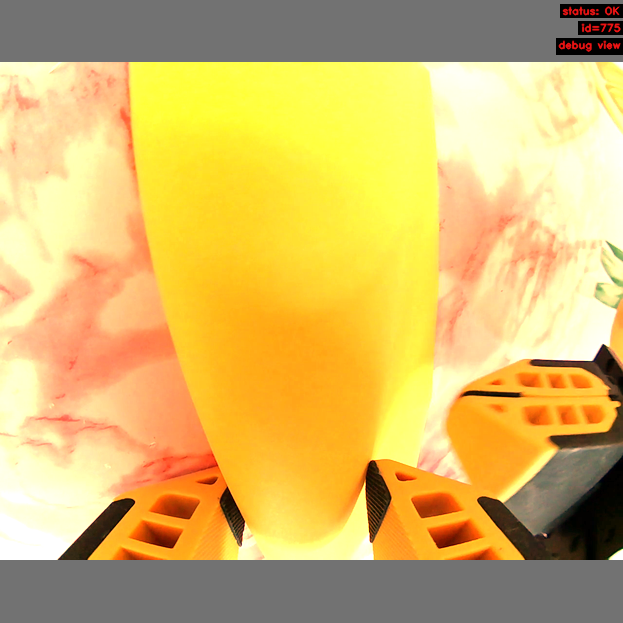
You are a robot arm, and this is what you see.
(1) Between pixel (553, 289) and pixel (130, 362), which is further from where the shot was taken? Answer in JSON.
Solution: {"answer": "pixel (553, 289)"}
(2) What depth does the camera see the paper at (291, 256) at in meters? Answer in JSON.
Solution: {"answer_m": 0.064}
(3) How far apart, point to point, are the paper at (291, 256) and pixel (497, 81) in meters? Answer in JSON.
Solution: {"answer_m": 0.127}
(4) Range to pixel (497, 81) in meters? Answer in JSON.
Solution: {"answer_m": 0.092}
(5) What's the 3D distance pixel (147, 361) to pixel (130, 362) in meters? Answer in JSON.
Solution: {"answer_m": 0.004}
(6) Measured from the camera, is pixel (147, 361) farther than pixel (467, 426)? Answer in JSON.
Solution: {"answer": false}
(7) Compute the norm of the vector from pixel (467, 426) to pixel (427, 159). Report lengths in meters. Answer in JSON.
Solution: {"answer_m": 0.083}
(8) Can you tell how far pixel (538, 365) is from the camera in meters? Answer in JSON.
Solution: {"answer_m": 0.100}
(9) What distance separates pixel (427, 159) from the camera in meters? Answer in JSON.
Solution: {"answer_m": 0.083}
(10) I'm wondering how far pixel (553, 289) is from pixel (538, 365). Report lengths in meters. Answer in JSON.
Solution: {"answer_m": 0.135}
